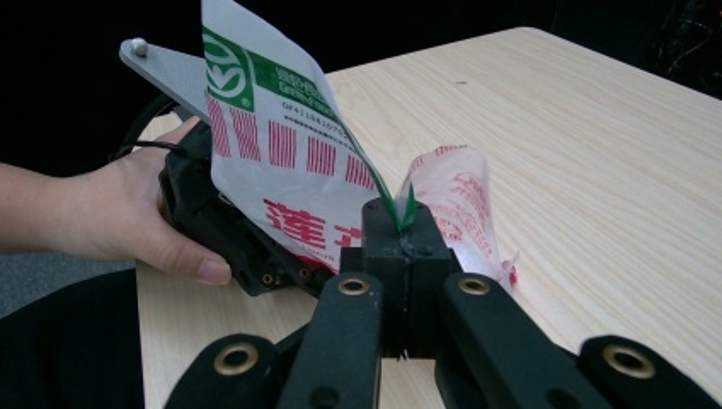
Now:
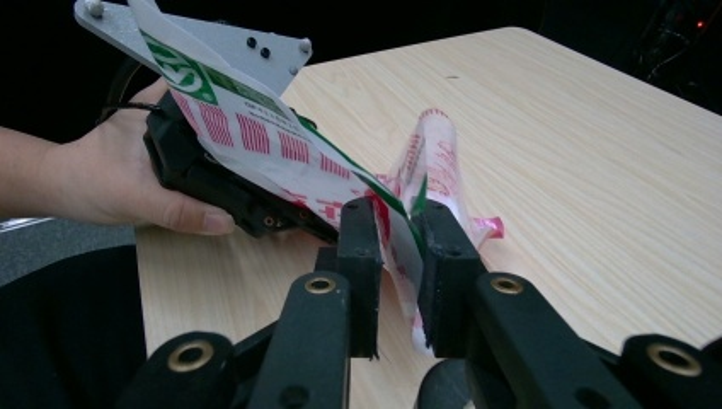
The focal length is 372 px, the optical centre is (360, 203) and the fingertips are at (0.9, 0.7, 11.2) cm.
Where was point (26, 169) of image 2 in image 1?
[22, 200]
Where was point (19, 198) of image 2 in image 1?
[7, 230]
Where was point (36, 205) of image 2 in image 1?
[26, 237]
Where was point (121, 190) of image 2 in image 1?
[123, 226]
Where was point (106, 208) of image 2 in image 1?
[103, 244]
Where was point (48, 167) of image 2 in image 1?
[48, 199]
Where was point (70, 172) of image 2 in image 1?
[73, 205]
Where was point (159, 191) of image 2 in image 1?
[161, 231]
